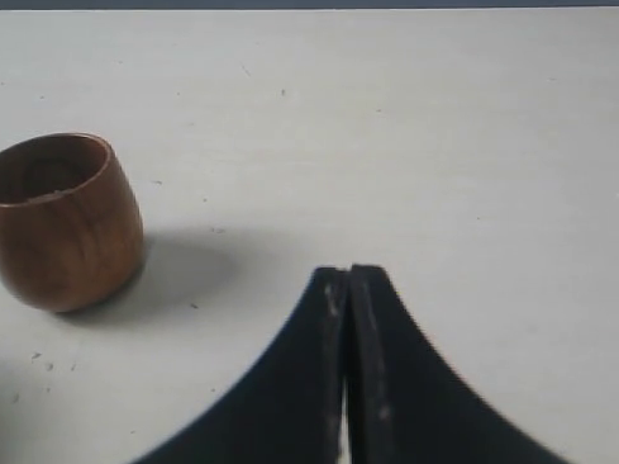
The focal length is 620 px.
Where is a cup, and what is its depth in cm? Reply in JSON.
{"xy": [58, 222], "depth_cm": 29.6}
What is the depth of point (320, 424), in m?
0.068
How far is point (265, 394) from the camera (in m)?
0.074
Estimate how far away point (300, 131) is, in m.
0.485
